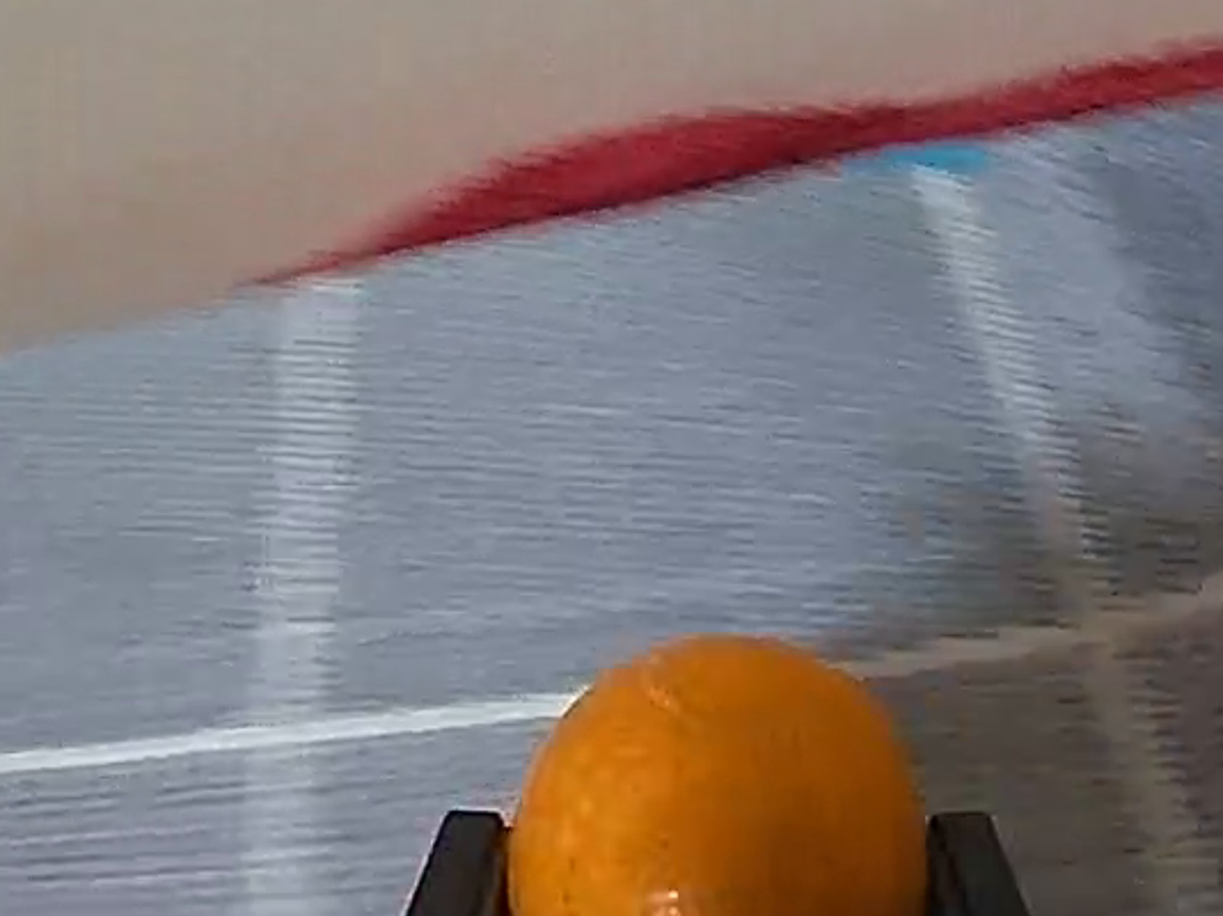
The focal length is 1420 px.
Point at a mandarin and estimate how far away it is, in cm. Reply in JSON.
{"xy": [711, 873], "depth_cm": 9.2}
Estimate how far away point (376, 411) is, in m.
0.189
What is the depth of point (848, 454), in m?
0.171
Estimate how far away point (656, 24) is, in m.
0.244
